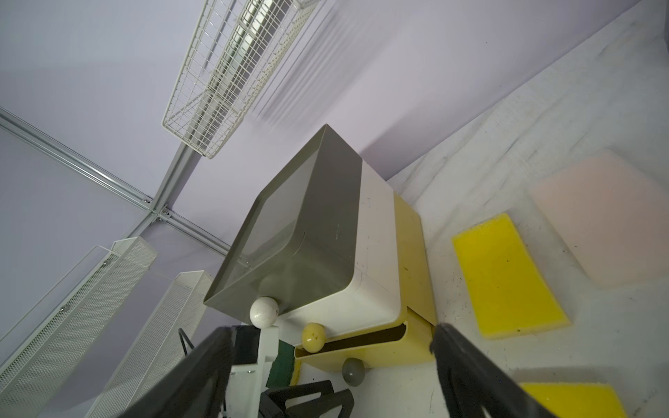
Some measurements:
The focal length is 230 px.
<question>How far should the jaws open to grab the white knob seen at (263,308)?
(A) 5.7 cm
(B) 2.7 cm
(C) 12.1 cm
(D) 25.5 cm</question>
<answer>B</answer>
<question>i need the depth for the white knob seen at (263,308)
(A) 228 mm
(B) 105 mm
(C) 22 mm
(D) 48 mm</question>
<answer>A</answer>
